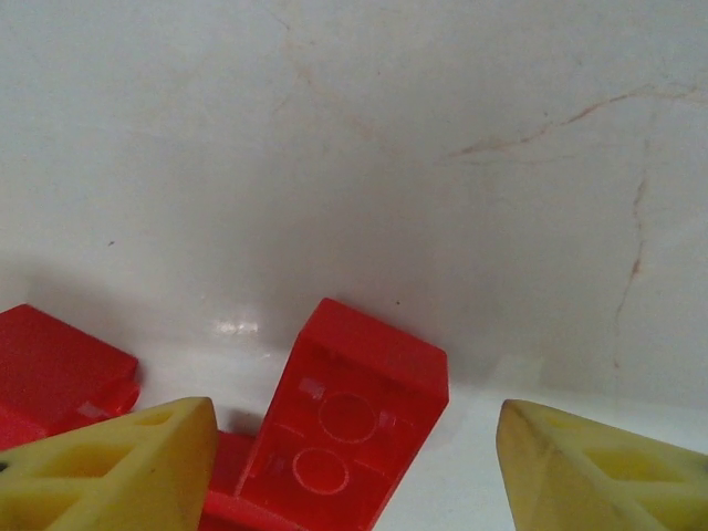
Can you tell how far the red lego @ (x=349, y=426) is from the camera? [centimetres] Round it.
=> Close to 9cm.
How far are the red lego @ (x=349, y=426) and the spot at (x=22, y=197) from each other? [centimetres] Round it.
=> ~10cm
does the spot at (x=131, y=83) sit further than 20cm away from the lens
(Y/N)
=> N
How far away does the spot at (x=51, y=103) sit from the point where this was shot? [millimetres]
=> About 106mm from the camera.
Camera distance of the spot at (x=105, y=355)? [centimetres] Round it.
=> That's 12cm.
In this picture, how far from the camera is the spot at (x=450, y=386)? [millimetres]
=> 107mm.
